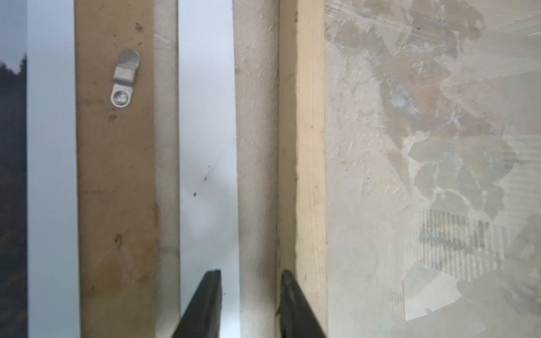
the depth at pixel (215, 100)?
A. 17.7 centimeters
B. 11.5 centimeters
B
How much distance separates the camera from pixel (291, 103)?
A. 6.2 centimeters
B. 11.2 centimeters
B
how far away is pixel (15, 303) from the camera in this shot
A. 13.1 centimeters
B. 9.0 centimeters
B
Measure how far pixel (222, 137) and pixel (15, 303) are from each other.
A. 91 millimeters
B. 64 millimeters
A
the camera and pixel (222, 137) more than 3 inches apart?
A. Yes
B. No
A
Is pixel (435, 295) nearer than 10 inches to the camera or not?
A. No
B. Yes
B
